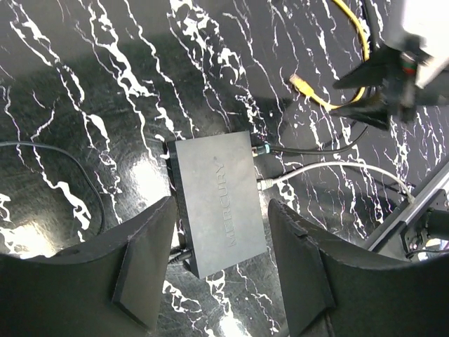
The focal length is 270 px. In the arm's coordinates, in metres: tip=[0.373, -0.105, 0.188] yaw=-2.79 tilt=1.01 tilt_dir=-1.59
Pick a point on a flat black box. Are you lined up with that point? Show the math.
Flat black box: at (217, 203)
Spot straight below the gripper: (143, 194)
Offset right in the picture ≈ 0.079 m
Offset up in the picture ≈ -0.011 m
Picture right, in the arm's axes = (cos(yaw), sin(yaw)) = (cos(-2.79), sin(-2.79)) = (-0.939, -0.344)
Picture up, in the arm's axes = (-sin(yaw), cos(yaw)) = (0.344, -0.939)
Move = offset right · picture right + offset up · picture up = 0.079 · (-0.939, -0.344) + (-0.011) · (0.344, -0.939) = (-0.078, -0.017) m
New position = tip + move = (0.373, -0.105) + (-0.078, -0.017) = (0.295, -0.122) m
Length of the move = √((-0.078)² + (-0.017)²) = 0.080 m
Lined up (within 0.02 m)? 0.080 ≥ 0.02, so no
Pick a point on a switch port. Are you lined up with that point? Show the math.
Switch port: at (254, 165)
Spot straight below the gripper: (143, 194)
Offset right in the picture ≈ 0.148 m
Offset up in the picture ≈ 0.038 m
Picture right, in the arm's axes = (cos(yaw), sin(yaw)) = (cos(-2.79), sin(-2.79)) = (-0.939, -0.344)
Picture up, in the arm's axes = (-sin(yaw), cos(yaw)) = (0.344, -0.939)
Move = offset right · picture right + offset up · picture up = 0.148 · (-0.939, -0.344) + 0.038 · (0.344, -0.939) = (-0.126, -0.087) m
New position = tip + move = (0.373, -0.105) + (-0.126, -0.087) = (0.247, -0.192) m
Length of the move = √((-0.126)² + (-0.087)²) = 0.153 m
Lined up (within 0.02 m)? 0.153 ≥ 0.02, so no
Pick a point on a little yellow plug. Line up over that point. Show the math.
Little yellow plug: at (300, 83)
Spot straight below the gripper: (143, 194)
Offset right in the picture ≈ 0.224 m
Offset up in the picture ≈ 0.165 m
Picture right, in the arm's axes = (cos(yaw), sin(yaw)) = (cos(-2.79), sin(-2.79)) = (-0.939, -0.344)
Picture up, in the arm's axes = (-sin(yaw), cos(yaw)) = (0.344, -0.939)
Move = offset right · picture right + offset up · picture up = 0.224 · (-0.939, -0.344) + 0.165 · (0.344, -0.939) = (-0.154, -0.232) m
New position = tip + move = (0.373, -0.105) + (-0.154, -0.232) = (0.219, -0.337) m
Length of the move = √((-0.154)² + (-0.232)²) = 0.278 m
Lined up before moving (within 0.02 m)? 0.278 ≥ 0.02, so no
